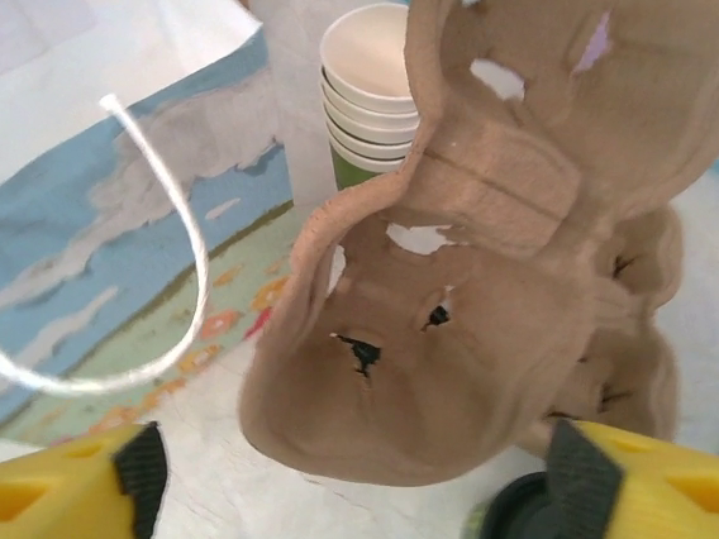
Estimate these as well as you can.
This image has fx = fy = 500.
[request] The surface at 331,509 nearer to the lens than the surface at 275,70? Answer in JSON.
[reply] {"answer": true}
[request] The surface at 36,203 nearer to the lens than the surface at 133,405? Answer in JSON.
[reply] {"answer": true}
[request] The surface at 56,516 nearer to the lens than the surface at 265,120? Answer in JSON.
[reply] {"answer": true}
